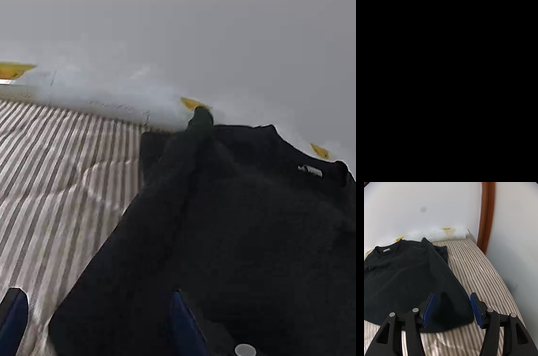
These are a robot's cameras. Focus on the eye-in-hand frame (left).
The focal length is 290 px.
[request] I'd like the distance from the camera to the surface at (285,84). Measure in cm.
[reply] 43.7 cm
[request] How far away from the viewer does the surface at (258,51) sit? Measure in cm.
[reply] 40.6 cm
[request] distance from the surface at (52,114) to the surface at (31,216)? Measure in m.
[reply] 0.180 m
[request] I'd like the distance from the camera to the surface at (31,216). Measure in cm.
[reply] 19.3 cm
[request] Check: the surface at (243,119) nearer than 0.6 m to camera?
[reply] yes
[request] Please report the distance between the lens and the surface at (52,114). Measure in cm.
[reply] 33.0 cm
